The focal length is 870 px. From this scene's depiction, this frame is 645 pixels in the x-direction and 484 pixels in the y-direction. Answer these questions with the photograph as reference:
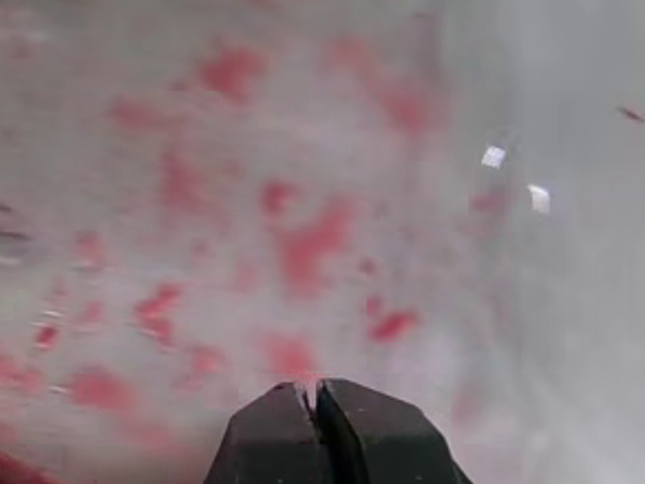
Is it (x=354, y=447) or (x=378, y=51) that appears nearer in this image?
(x=354, y=447)

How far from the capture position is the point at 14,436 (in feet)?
0.335

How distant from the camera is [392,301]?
12.3 cm

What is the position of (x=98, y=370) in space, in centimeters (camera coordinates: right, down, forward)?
(-2.8, 1.6, 10.6)

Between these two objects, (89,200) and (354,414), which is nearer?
(354,414)

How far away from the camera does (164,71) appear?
113mm

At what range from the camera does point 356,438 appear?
0.077 meters

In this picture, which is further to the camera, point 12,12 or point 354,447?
point 12,12

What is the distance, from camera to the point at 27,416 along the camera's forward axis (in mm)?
103

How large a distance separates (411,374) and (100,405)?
4.5 cm

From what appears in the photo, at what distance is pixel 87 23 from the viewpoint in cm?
10.9

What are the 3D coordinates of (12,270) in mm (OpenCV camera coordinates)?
(-38, 3, 104)

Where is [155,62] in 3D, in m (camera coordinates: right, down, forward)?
(-0.021, -0.023, 0.112)

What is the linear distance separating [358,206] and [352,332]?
17 millimetres

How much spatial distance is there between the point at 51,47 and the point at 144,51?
1.2cm

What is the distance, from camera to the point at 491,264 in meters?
0.127

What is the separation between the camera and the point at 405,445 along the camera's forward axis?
0.248 ft

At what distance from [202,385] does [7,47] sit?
0.049 metres

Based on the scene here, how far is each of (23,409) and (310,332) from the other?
0.039 metres

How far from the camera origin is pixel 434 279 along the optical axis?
4.91 inches

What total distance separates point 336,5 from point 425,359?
0.050 m
